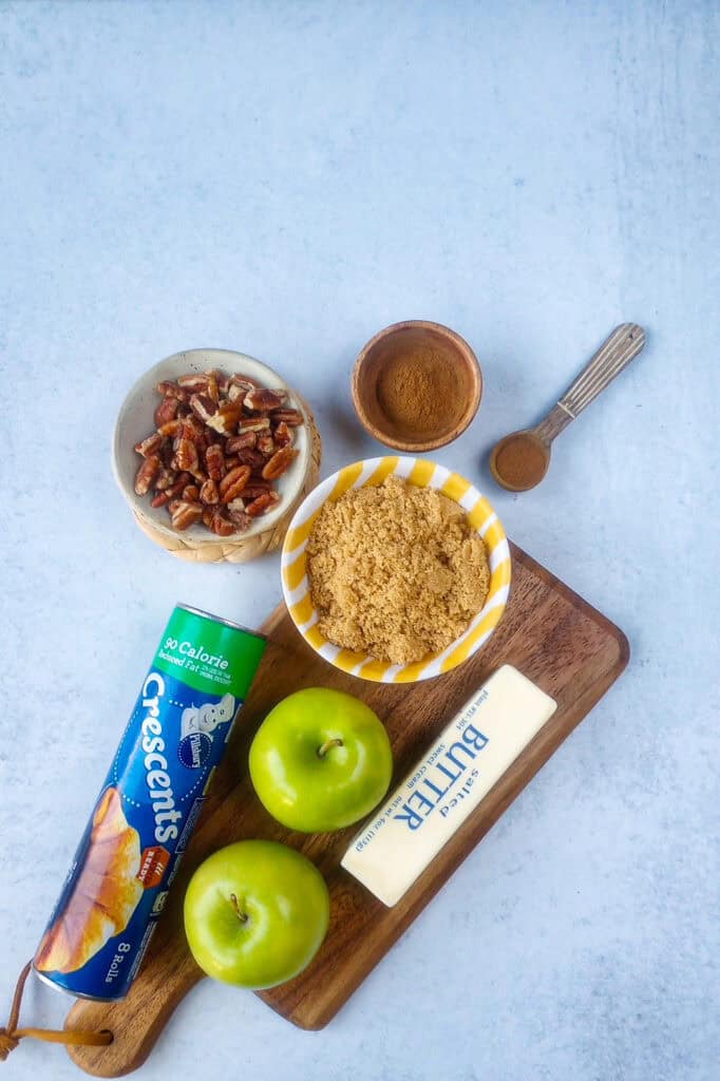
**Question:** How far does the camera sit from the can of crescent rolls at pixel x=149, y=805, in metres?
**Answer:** 0.546 m.

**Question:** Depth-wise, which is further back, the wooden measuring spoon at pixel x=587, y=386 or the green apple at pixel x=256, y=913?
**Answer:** The wooden measuring spoon.

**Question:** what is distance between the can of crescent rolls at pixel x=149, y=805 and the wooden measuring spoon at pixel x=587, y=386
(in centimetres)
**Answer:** 29.4 cm.

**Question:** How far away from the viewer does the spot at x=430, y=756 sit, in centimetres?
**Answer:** 56.6 cm.

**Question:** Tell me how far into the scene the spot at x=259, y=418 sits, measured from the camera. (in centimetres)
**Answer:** 56.6 cm.

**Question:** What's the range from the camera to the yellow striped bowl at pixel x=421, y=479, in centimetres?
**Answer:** 56.8 cm.

